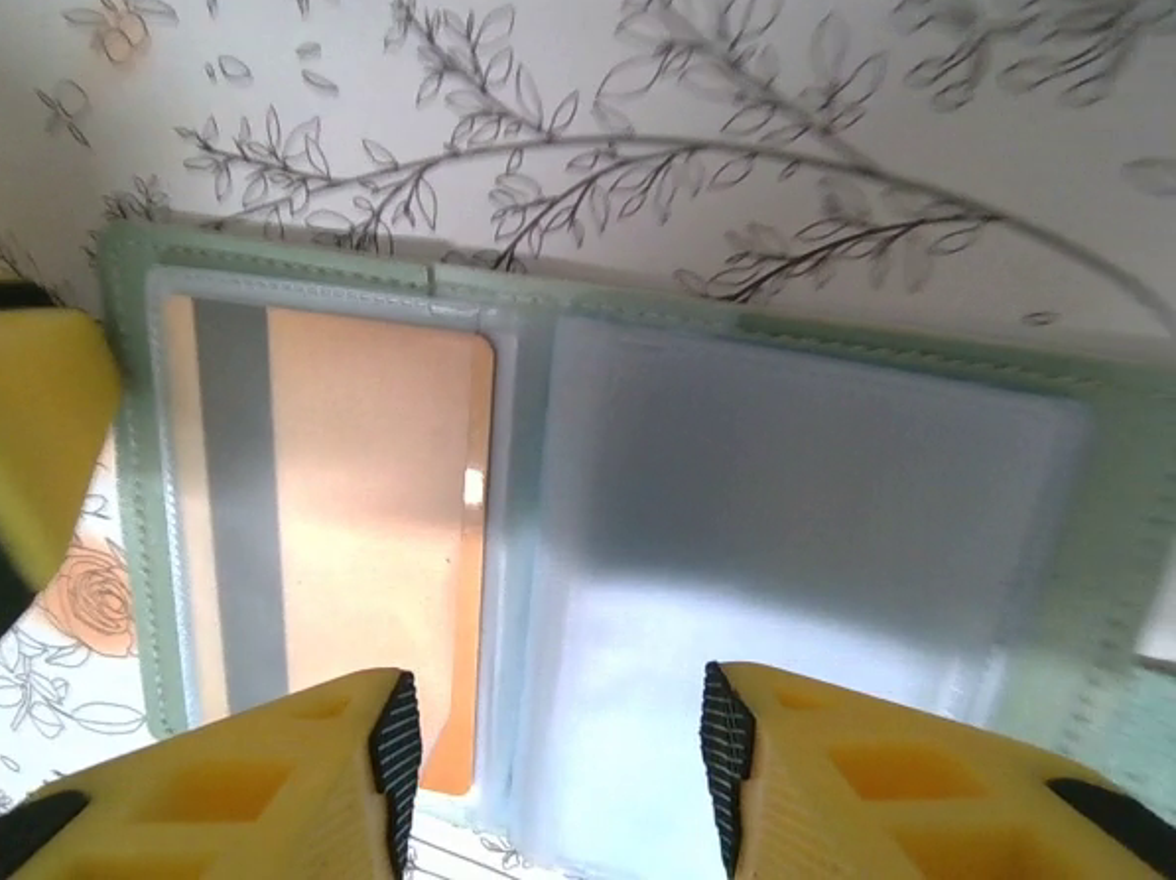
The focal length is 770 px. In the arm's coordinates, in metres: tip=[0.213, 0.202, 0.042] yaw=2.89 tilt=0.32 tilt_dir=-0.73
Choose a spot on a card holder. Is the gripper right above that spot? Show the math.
Card holder: pixel (542, 495)
Going straight down, the gripper lands at: (614, 573)
Error right in the picture ≈ -0.011 m
Error up in the picture ≈ 0.013 m
Picture right, in the arm's axes = (cos(yaw), sin(yaw)) = (cos(2.89), sin(2.89)) = (-0.969, 0.249)
Picture up, in the arm's axes = (-sin(yaw), cos(yaw)) = (-0.249, -0.969)
Move = error right × picture right + error up × picture up = -0.011 × (-0.969, 0.249) + 0.013 × (-0.249, -0.969) = (0.007, -0.015) m
Target = tip + move = (0.213, 0.202) + (0.007, -0.015) = (0.220, 0.187) m
Distance to move = √(0.007² + (-0.015)²) = 0.017 m
Lined up (within 0.02 m)? 0.017 < 0.02, so yes
